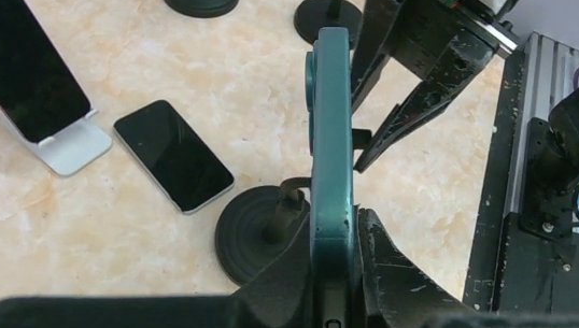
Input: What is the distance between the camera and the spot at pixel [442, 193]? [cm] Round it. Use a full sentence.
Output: The distance from the camera to the spot at pixel [442, 193] is 57 cm.
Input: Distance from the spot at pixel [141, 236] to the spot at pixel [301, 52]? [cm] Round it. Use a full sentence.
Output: Between the spot at pixel [301, 52] and the spot at pixel [141, 236], the distance is 34 cm.
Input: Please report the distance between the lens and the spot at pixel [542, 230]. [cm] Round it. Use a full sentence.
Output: The z-distance from the camera to the spot at pixel [542, 230] is 55 cm.
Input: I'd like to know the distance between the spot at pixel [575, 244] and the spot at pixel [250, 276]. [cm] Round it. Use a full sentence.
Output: A straight line from the spot at pixel [575, 244] to the spot at pixel [250, 276] would be 40 cm long.
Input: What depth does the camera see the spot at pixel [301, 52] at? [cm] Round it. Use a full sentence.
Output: From the viewpoint of this photo, the spot at pixel [301, 52] is 68 cm away.
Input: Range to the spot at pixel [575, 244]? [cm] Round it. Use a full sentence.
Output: The z-distance from the camera to the spot at pixel [575, 244] is 55 cm.
